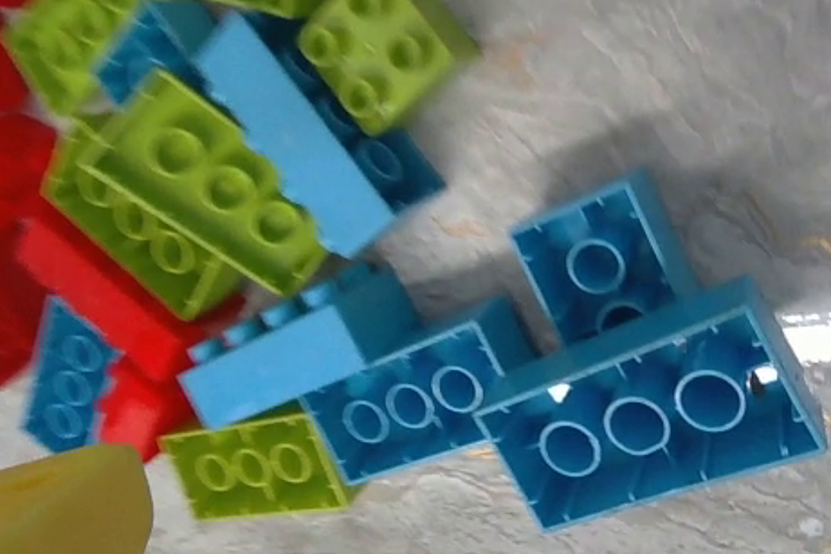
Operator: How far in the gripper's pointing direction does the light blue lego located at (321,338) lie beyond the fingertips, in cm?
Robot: approx. 8cm
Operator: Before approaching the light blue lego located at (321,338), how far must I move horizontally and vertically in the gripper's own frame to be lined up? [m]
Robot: left: 0.04m and down: 0.04m
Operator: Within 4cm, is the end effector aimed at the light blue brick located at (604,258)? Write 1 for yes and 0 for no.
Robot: 1
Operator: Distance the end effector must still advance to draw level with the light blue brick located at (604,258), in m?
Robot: approx. 0.08m
